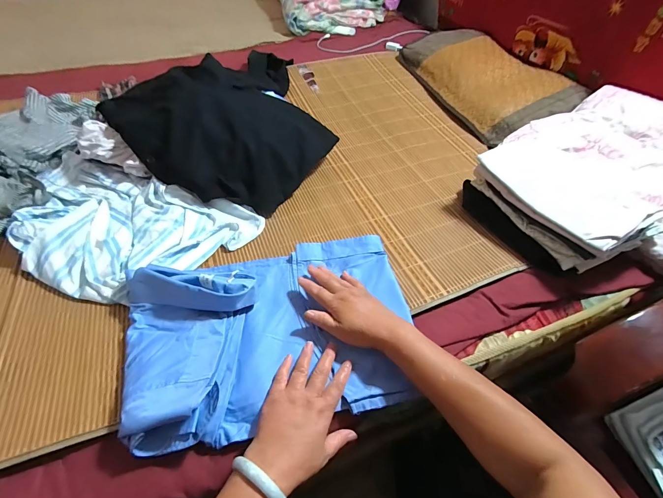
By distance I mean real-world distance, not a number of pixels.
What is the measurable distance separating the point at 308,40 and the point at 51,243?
3.762ft

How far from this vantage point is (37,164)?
2.228 feet

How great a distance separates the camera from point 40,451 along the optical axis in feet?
1.225

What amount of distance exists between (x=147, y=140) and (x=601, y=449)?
3.136 ft

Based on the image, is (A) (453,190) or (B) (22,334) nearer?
(B) (22,334)

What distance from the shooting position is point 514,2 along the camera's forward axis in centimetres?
99.9

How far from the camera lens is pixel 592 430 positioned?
527mm

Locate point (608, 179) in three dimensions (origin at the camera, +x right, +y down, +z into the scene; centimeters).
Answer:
(58.1, -14.5, 66.8)

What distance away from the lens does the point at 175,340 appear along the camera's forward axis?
45.2 cm

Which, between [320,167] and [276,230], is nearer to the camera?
[276,230]

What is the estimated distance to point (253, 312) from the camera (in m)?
0.503

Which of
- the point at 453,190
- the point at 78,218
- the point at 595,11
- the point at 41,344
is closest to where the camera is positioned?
the point at 41,344

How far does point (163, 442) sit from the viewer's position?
1.239 ft

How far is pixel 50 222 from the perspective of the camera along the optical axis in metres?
0.556

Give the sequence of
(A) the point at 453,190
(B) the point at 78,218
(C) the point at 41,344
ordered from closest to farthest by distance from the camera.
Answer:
(C) the point at 41,344 < (B) the point at 78,218 < (A) the point at 453,190

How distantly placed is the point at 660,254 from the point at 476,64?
0.727 m

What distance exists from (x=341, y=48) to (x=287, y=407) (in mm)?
1299

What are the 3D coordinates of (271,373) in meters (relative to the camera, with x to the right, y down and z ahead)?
(-0.083, 0.172, 0.442)

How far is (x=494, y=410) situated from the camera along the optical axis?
34.9 centimetres

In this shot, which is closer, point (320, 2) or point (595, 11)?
point (595, 11)

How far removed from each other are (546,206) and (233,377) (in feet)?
1.919

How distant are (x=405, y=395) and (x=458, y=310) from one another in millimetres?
181

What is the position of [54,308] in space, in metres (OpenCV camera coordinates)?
(-0.428, 0.092, 0.493)
